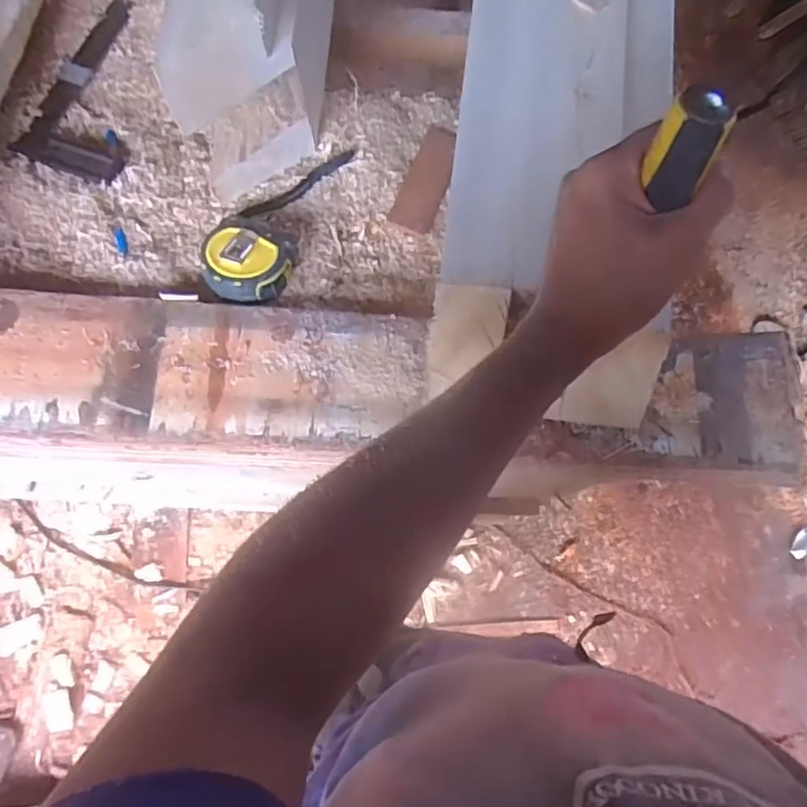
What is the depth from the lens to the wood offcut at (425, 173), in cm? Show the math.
Edge pixels: (448, 129), (406, 229)
Actual size across the line of sight ~ 10.0 cm
Size in the image = sqrt((448 - 406)**2 + (229 - 129)**2) = 108 px
Focal length ~ 620 px
Depth = focal length * actual size / size in the image = 620 * 10.0 / 108 = 57.4 cm
